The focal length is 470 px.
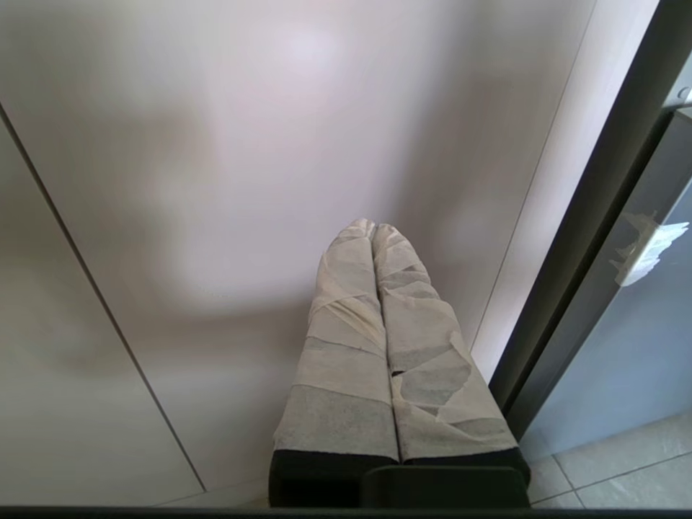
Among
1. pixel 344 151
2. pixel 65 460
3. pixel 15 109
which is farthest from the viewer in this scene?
pixel 65 460

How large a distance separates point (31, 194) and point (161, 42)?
14.4cm

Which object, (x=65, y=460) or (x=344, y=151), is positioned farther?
(x=65, y=460)

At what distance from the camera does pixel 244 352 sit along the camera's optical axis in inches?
20.78

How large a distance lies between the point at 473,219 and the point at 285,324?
0.770 ft

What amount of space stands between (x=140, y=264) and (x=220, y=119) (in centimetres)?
14.9

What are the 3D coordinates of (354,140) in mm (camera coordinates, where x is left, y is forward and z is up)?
(-6, 387, 98)

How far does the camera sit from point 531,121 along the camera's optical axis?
440 millimetres

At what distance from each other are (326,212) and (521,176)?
0.691 ft

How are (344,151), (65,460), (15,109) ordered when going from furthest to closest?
1. (65,460)
2. (344,151)
3. (15,109)

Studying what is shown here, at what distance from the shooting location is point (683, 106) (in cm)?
46.2

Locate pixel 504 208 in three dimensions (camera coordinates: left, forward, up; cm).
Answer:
(-17.1, 51.5, 5.5)

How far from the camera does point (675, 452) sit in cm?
99.8

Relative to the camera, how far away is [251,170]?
1.222ft

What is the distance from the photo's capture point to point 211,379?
54.4 cm

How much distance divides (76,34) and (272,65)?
0.119 metres

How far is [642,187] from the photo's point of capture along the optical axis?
49.6 centimetres

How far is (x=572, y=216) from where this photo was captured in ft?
1.965

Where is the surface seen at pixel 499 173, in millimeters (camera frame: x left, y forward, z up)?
(-152, 474, 86)

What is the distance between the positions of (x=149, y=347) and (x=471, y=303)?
1.306ft

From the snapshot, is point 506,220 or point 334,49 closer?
point 334,49

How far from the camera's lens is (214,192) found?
37.4cm
